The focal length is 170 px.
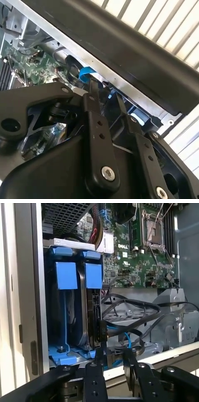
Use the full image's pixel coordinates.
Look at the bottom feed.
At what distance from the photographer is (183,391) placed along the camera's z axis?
0.094 meters

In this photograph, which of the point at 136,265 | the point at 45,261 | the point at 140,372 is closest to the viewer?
the point at 140,372

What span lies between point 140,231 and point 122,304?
16.5 cm

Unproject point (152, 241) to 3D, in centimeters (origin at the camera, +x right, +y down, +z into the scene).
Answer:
(13.5, -15.4, 41.5)

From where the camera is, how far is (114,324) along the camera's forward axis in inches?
9.18

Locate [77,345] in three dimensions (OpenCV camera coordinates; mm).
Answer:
(-25, 50, 190)

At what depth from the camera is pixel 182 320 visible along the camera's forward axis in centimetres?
34.5

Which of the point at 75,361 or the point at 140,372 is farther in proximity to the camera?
the point at 75,361

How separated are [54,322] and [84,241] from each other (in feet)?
0.401

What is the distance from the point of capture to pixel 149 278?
0.413 m

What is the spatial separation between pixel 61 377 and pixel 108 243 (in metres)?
0.294

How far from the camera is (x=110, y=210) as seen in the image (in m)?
0.356

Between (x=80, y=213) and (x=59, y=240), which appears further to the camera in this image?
(x=80, y=213)

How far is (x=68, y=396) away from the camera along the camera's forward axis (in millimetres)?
102

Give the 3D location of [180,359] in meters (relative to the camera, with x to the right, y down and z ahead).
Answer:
(0.115, 0.081, 0.230)

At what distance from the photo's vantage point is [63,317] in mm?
200

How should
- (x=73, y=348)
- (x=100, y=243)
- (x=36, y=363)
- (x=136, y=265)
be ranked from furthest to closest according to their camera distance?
(x=136, y=265), (x=100, y=243), (x=73, y=348), (x=36, y=363)

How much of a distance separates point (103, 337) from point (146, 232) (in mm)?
332

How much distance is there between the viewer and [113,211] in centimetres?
35.7

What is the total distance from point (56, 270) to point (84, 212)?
3.84 inches

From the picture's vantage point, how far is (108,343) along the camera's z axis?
0.251m

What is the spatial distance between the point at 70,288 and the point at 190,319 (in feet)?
1.004

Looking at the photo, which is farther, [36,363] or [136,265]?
[136,265]
